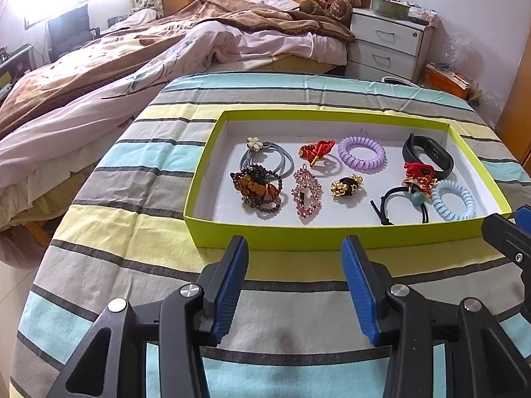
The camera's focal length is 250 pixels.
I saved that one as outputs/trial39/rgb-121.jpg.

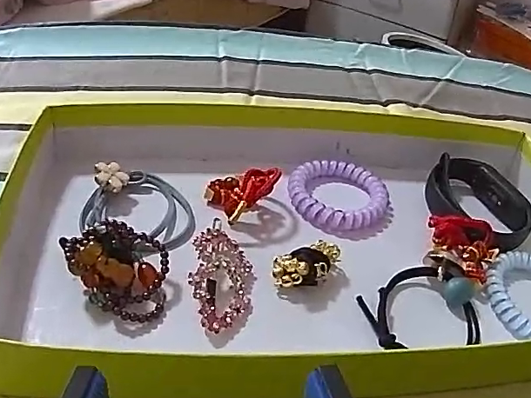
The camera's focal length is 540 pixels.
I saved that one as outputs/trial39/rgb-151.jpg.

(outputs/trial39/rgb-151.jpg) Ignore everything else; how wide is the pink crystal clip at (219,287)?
About 1.0 inches, judging by the image.

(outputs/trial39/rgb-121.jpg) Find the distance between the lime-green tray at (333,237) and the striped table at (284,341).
That's roughly 3.0 inches.

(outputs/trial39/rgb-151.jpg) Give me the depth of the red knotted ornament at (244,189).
Its depth is about 9.5 inches.

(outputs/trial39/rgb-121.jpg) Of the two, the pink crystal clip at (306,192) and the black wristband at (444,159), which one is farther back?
The black wristband sits farther back.

